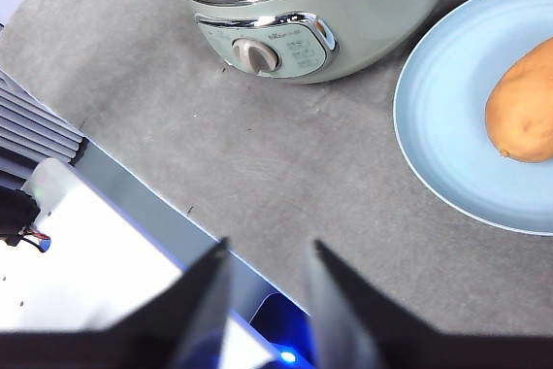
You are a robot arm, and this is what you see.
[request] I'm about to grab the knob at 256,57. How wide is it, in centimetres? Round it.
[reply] 4 centimetres.
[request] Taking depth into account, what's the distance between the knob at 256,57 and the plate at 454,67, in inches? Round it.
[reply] 6 inches.
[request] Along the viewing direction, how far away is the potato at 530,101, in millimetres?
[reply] 280 millimetres.
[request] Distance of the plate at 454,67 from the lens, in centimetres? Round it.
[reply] 36 centimetres.
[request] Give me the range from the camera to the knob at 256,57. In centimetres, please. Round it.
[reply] 35 centimetres.
